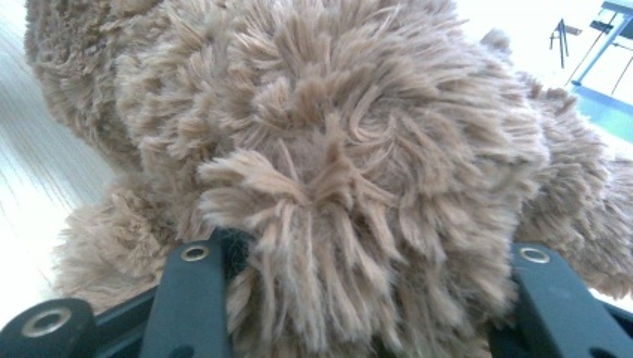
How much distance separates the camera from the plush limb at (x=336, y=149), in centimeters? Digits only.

7.4

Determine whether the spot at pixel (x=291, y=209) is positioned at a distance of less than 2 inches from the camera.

no

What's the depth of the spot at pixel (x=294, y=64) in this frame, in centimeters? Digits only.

8.3

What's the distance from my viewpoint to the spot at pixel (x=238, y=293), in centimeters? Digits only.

7.2

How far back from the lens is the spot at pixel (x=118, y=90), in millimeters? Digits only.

122

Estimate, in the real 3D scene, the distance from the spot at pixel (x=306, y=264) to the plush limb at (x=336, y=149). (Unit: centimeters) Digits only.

2.6

